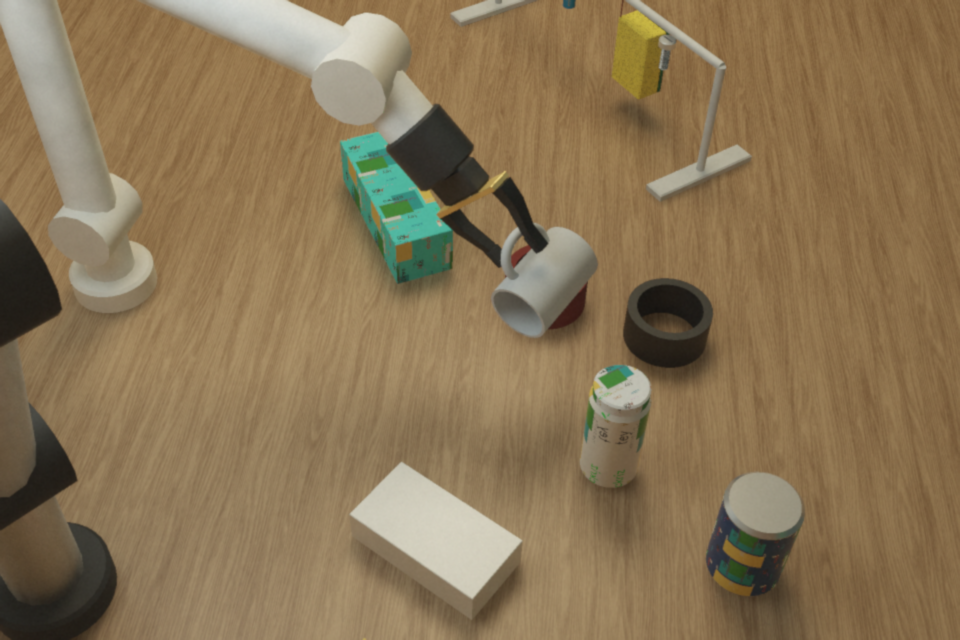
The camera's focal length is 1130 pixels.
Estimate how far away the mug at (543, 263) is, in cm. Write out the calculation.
Real size ≈ 11.3 cm
Opposite edges: (499, 316), (570, 231)
Size in the image = √((570 - 499)² + (316 - 231)²) = 111 px
Distance = focal length × real size / size in the image = 1130 × 11.3 / 111 = 115.0 cm
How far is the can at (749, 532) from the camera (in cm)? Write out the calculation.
Real size ≈ 7.1 cm
Opposite edges: (716, 521), (792, 546)
Size in the image = √((792 - 716)² + (546 - 521)²) = 80 px
Distance = focal length × real size / size in the image = 1130 × 7.1 / 80 = 100.3 cm
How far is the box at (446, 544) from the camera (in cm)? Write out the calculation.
Real size ≈ 15.7 cm
Opposite edges: (371, 492), (501, 583)
Size in the image = √((501 - 371)² + (583 - 492)²) = 159 px
Distance = focal length × real size / size in the image = 1130 × 15.7 / 159 = 111.6 cm
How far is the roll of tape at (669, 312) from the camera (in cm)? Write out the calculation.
Real size ≈ 10.8 cm
Opposite edges: (658, 366), (676, 279)
Size in the image = √((676 - 658)² + (366 - 279)²) = 89 px
Distance = focal length × real size / size in the image = 1130 × 10.8 / 89 = 137.1 cm
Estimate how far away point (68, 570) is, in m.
1.03
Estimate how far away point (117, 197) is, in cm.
127.0
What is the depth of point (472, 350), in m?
1.30
